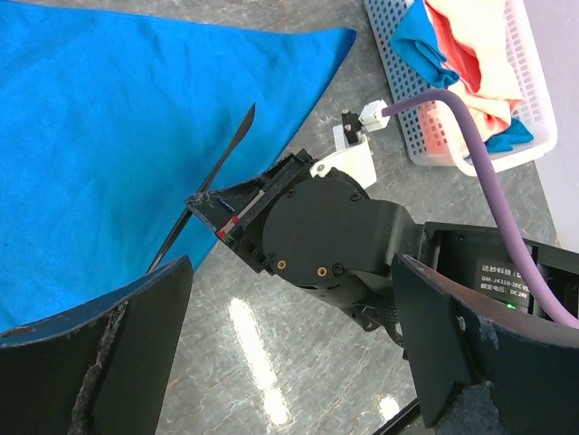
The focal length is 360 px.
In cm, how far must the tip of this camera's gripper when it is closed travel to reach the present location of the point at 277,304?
27.4

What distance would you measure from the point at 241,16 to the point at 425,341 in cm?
44.3

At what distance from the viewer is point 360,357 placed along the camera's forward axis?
456mm

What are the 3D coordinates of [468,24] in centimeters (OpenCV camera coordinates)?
(23.1, -25.9, 46.7)

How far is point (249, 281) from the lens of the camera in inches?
15.65

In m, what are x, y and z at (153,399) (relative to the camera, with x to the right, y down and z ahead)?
(-0.043, 0.055, 0.108)

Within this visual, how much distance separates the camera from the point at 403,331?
0.132m

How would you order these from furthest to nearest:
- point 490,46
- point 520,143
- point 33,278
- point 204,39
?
point 520,143, point 490,46, point 204,39, point 33,278

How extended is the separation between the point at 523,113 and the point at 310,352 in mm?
509

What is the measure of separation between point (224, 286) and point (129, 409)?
0.293m

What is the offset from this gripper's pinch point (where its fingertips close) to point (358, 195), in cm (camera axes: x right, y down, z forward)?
(3.2, -3.0, 1.7)

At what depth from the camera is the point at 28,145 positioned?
1.026ft

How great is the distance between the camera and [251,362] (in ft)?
1.272

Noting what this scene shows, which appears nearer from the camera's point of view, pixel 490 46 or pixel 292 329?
pixel 292 329

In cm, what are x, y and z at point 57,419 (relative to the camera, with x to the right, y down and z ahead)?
(-4.6, 3.9, 6.8)

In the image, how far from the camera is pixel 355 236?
15.9cm

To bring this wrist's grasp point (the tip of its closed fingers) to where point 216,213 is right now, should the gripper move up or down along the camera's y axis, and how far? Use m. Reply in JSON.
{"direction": "up", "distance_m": 0.023}

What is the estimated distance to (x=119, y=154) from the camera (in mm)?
348

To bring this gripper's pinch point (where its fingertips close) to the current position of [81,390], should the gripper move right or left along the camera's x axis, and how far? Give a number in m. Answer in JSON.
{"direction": "left", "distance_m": 0.042}

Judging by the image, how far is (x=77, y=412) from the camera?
72mm

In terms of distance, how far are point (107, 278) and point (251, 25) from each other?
33.6 centimetres

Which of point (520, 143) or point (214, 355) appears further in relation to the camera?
point (520, 143)

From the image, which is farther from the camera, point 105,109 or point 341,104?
point 341,104

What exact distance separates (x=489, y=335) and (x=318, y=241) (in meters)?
0.099

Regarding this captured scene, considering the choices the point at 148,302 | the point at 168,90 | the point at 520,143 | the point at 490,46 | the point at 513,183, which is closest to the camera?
the point at 148,302

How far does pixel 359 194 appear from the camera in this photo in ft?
0.544

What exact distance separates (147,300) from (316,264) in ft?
0.264
